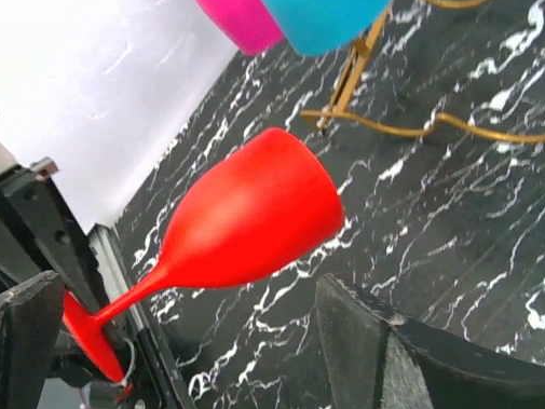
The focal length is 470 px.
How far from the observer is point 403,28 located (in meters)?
0.561

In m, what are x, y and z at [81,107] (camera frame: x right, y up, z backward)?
(-0.300, 0.153, -0.707)

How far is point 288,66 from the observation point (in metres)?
0.663

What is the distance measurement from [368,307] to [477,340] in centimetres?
32.0

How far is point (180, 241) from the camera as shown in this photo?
0.884 ft

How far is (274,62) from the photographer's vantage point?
0.689m

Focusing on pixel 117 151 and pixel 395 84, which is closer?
pixel 395 84

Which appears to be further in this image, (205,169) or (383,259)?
(205,169)

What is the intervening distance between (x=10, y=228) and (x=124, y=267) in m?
0.478

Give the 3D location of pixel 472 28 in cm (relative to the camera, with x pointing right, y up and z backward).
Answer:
(19.8, 17.6, -50.5)

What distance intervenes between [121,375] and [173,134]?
561mm

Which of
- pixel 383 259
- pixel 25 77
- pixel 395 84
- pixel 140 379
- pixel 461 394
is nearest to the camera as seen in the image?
pixel 461 394

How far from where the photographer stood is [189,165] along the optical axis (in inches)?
28.47

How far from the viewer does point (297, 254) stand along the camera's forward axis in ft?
0.922

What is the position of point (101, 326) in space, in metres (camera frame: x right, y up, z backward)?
(-0.103, -0.074, -0.269)

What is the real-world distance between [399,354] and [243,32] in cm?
34.7

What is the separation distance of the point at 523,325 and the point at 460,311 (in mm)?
46

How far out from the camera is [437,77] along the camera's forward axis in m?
0.506

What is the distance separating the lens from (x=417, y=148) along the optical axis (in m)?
0.488

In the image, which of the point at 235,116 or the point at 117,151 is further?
the point at 117,151

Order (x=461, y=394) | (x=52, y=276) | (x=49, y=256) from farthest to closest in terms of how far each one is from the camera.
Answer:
(x=49, y=256), (x=52, y=276), (x=461, y=394)

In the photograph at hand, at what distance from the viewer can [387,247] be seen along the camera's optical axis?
0.463 metres
